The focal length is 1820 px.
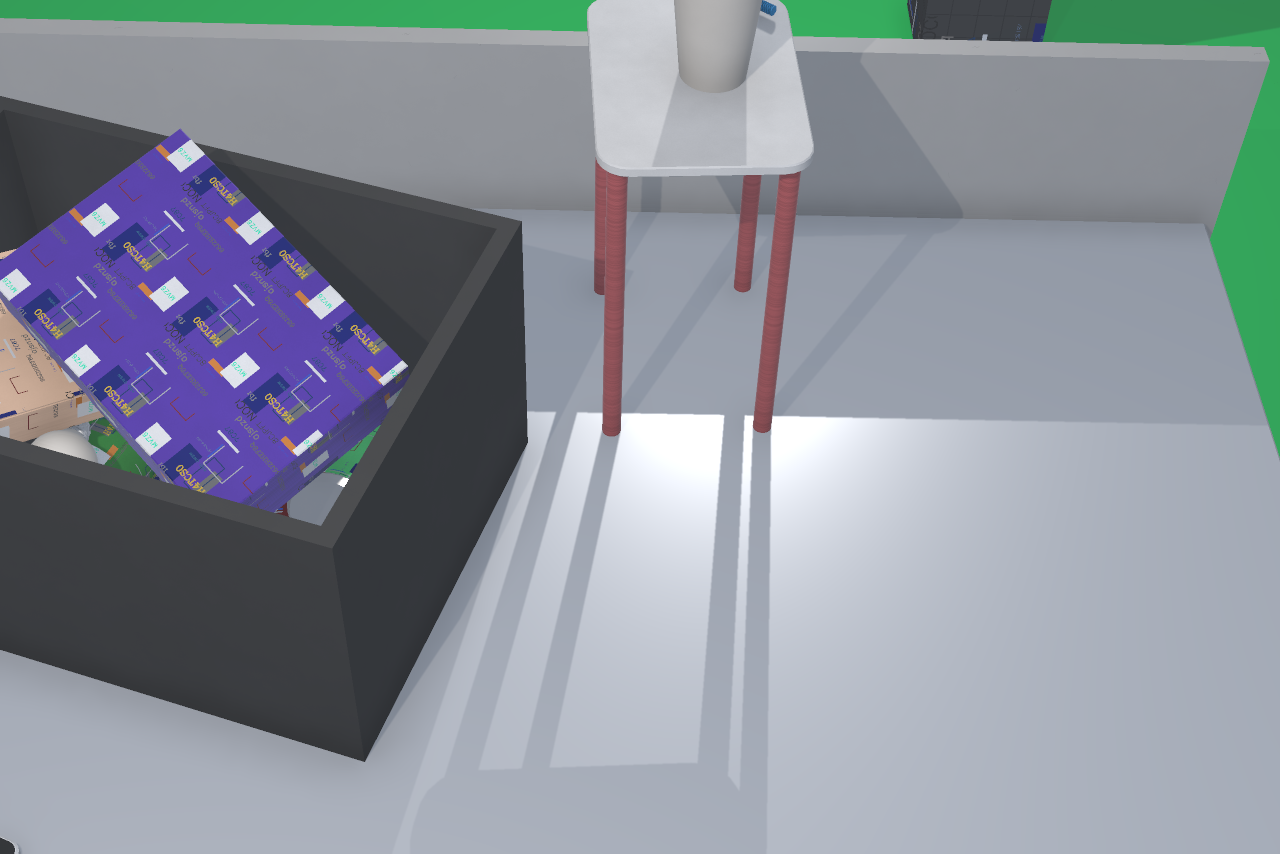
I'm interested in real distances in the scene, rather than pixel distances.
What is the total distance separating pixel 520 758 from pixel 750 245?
0.48 meters

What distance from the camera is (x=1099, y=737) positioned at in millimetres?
1217

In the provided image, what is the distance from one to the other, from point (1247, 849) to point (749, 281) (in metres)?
0.59

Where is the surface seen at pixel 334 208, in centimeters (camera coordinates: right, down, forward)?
(-21.0, -15.0, 125.4)

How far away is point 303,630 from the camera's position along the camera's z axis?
109.9 centimetres

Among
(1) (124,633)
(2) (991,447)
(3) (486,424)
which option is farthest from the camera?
(2) (991,447)

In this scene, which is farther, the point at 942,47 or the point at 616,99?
the point at 942,47

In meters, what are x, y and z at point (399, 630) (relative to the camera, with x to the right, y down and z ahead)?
(-0.157, 0.133, 1.190)

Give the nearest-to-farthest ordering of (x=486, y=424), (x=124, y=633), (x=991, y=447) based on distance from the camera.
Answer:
(x=124, y=633), (x=486, y=424), (x=991, y=447)

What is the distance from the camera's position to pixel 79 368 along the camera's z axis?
43.96 inches

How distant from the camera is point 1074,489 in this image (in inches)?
53.84

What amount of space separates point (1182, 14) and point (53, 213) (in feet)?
7.10

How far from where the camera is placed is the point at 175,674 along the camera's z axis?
1.19 metres

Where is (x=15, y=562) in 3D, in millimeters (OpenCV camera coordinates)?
(-395, 86, 1153)

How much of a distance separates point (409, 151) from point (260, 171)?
0.954 ft

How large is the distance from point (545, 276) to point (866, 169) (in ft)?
0.94

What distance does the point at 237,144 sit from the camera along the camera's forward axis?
1524mm

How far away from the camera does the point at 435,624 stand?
4.154 feet

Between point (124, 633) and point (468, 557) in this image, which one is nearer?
point (124, 633)

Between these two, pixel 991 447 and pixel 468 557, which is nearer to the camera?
pixel 468 557

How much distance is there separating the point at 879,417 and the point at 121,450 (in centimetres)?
56.6

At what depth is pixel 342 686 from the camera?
113.1cm

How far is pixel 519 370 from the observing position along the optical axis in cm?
131.1
